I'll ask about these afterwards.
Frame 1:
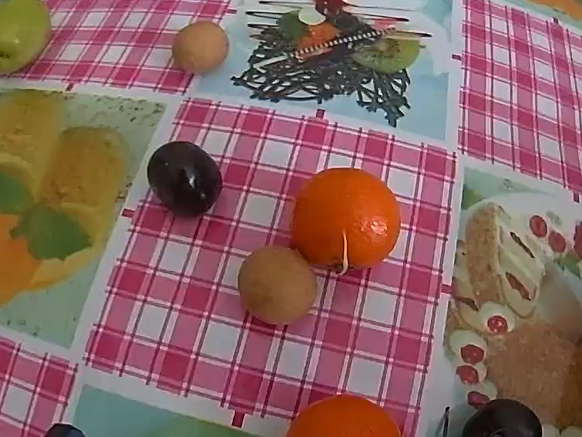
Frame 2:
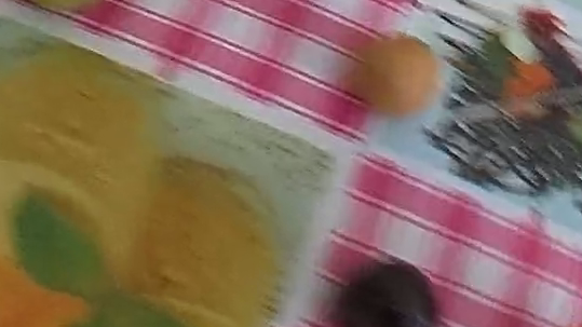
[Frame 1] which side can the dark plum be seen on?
left

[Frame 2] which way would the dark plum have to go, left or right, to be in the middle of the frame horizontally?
left

